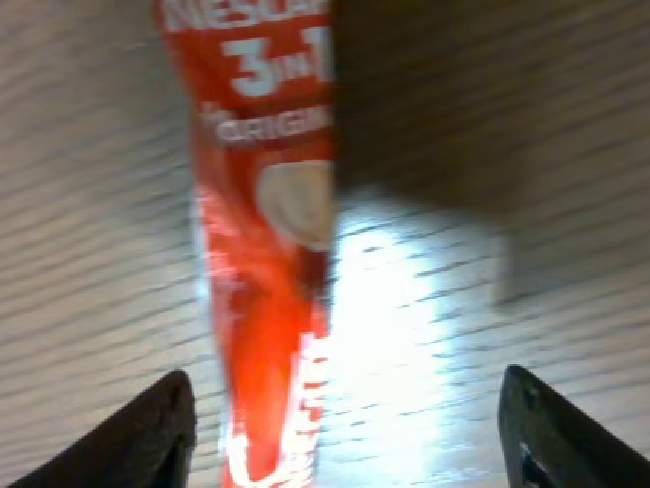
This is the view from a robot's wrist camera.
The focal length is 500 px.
- gripper to the packet near [243, 8] move?? left right up down fwd back
[a] 16 mm to the left, 71 mm down, 17 mm forward
[b] 16 mm to the left, 71 mm up, 17 mm forward
- b
